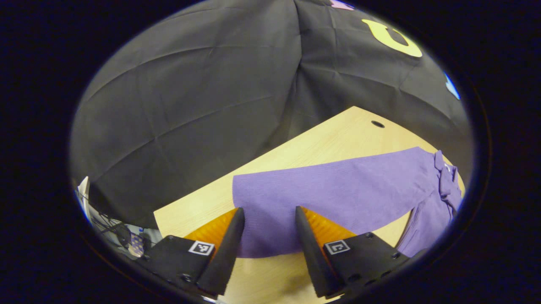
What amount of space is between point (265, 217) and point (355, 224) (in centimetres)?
11.9

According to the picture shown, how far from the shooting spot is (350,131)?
38.7cm

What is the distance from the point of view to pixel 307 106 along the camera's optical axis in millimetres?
916

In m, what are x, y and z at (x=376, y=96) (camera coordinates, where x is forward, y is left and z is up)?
(0.469, -0.554, 0.347)

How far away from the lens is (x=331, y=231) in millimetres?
85

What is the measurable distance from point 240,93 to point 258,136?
0.324 metres

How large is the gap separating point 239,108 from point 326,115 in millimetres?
576

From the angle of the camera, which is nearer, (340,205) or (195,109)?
(340,205)

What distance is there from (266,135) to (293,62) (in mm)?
612

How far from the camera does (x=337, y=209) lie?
0.151 metres

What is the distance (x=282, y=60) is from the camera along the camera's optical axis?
2.088 ft

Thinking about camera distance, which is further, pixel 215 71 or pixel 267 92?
pixel 267 92

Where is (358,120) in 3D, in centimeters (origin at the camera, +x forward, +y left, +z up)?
(45.8, -36.9, 16.5)

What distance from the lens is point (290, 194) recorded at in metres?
0.177

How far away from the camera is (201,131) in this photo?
0.564m

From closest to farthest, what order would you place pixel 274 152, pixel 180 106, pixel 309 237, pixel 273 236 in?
pixel 309 237, pixel 273 236, pixel 274 152, pixel 180 106

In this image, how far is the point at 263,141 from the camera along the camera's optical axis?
871mm

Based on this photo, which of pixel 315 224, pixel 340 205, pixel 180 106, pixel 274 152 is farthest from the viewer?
pixel 180 106

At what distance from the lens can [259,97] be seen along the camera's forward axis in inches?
27.19

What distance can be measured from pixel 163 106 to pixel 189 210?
505 millimetres

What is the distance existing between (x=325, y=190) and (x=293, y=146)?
0.165 metres

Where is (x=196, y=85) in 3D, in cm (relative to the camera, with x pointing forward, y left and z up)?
(44.2, 31.4, 34.2)

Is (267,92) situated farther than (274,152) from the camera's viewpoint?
Yes
